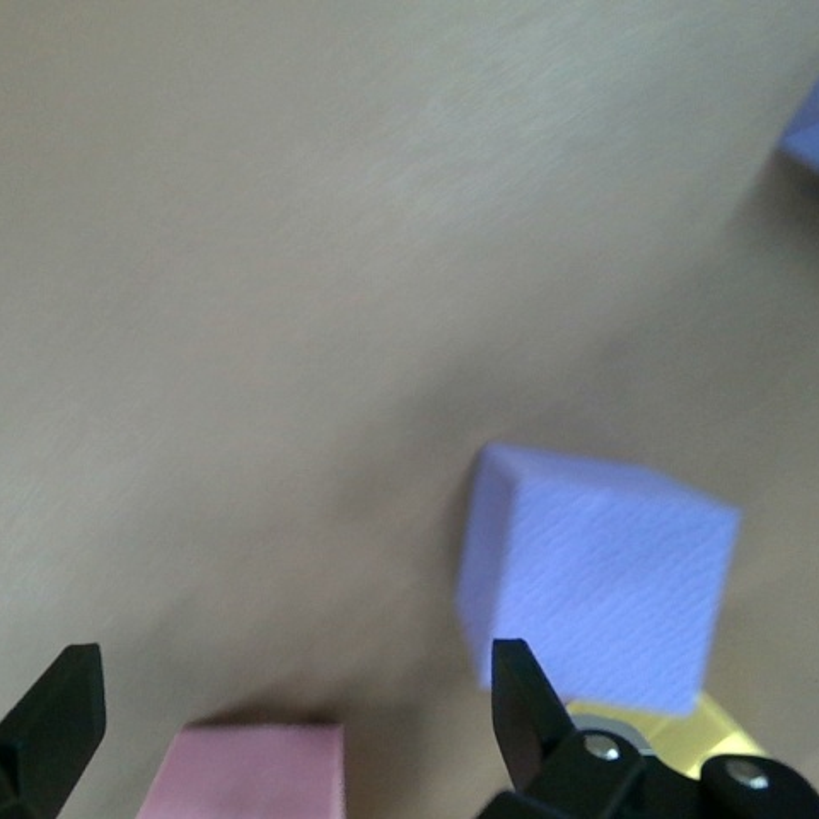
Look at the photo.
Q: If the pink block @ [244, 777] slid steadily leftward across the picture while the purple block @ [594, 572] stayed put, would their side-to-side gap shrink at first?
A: no
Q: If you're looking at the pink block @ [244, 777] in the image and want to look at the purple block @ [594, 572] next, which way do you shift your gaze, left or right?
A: right
